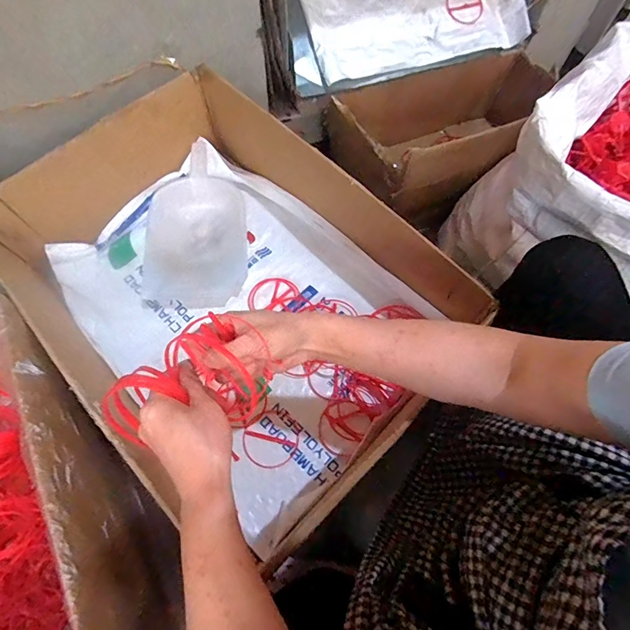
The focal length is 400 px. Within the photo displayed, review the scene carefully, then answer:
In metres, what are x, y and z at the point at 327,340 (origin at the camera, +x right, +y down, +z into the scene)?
(0.012, 0.025, 0.385)

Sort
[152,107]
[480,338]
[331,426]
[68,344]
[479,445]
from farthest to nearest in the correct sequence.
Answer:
[152,107], [331,426], [68,344], [479,445], [480,338]

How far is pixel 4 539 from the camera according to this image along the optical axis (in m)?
0.555

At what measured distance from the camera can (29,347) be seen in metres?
0.480

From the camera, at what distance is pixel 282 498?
572mm

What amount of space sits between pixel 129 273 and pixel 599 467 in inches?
27.90

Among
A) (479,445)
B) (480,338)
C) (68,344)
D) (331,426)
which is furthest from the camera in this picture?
(331,426)

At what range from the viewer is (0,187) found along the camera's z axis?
559 millimetres

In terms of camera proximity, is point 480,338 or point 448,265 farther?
point 448,265

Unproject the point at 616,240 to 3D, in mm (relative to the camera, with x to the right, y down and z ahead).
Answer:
(379, -93, 501)

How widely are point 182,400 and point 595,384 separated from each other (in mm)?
308

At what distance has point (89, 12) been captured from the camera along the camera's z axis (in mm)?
613

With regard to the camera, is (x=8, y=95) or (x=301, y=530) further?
(x=8, y=95)

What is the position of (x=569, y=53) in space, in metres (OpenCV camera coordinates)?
(0.634, -0.651, 1.008)

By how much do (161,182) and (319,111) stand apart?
0.402 metres

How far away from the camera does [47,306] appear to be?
58.0 cm

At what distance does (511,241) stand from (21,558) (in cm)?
83.4

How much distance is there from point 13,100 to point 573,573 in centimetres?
91.6

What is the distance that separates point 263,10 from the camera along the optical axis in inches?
27.20

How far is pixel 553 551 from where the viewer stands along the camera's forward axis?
13.79 inches

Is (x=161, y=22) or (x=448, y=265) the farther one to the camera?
(x=161, y=22)

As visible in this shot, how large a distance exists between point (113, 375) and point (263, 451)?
0.809ft

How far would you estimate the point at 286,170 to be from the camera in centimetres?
68.2
